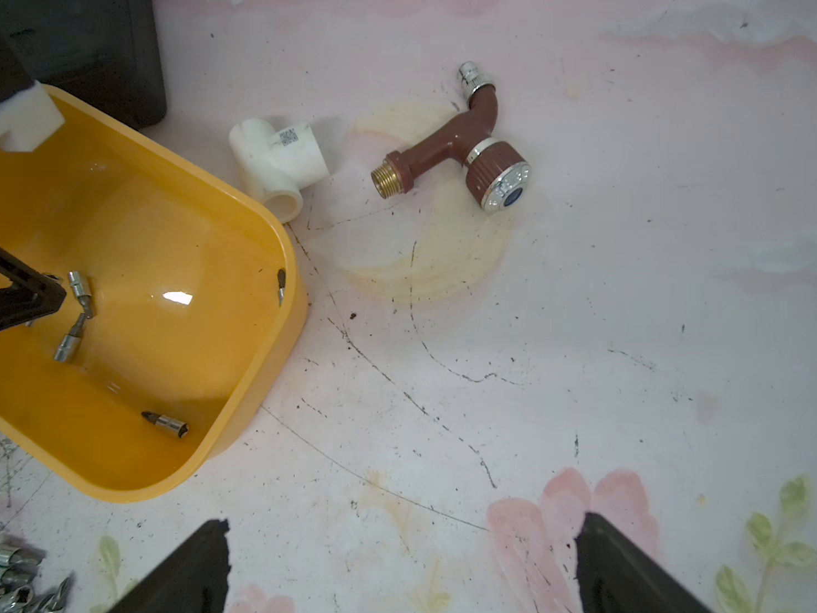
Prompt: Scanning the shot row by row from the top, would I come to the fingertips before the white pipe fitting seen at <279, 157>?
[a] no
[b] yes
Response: a

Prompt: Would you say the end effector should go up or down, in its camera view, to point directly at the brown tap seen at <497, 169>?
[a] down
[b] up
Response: b

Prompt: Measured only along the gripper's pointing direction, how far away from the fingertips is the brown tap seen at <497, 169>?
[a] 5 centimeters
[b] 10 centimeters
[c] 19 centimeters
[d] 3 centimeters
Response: c

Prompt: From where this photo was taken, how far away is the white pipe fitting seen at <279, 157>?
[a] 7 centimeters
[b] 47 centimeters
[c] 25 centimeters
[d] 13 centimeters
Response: c

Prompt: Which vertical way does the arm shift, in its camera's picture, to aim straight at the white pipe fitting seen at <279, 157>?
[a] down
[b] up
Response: b

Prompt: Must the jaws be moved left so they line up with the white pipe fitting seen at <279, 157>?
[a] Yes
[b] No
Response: a

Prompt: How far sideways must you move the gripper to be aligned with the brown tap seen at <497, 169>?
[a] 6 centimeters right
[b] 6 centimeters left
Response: a

